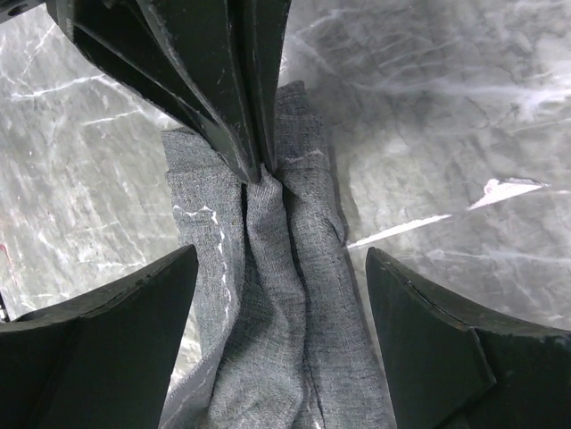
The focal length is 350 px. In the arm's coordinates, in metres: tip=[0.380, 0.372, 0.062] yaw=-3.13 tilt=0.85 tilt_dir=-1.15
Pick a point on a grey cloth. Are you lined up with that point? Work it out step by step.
Grey cloth: at (288, 362)
Where the gripper would land, going straight down: (304, 244)
Offset right in the picture ≈ -0.006 m
Offset up in the picture ≈ -0.061 m
Picture right, in the arm's axes = (cos(yaw), sin(yaw)) = (cos(-3.13), sin(-3.13)) = (-1.000, -0.012)
Picture up, in the arm's axes = (-sin(yaw), cos(yaw)) = (0.012, -1.000)
Move = offset right × picture right + offset up × picture up = -0.006 × (-1.000, -0.012) + (-0.061) × (0.012, -1.000) = (0.005, 0.061) m
Target = tip + move = (0.380, 0.372) + (0.005, 0.061) = (0.385, 0.433) m
Distance to move = √(0.005² + 0.061²) = 0.061 m
Lined up (within 0.02 m)? 0.061 ≥ 0.02, so no
